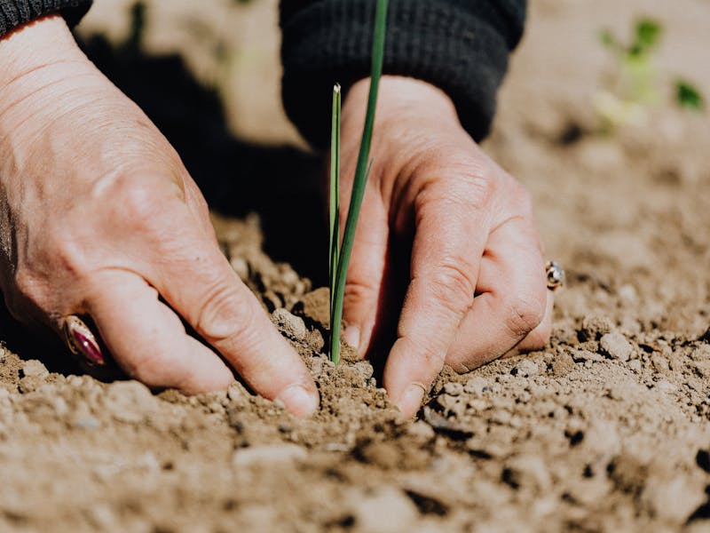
**What's the depth to the ring with red stone near (82, 340)?**
Around 0.301m.

**What's the depth to the plant stem near (334, 197)?**
Around 0.321m.

**How long is the plant stem near (334, 197) in reality?**
Roughly 0.076m at its longest.

**Can you estimate how far the plant stem near (334, 197) is from the ring with red stone near (82, 340)?**
Straight line: 0.090m.

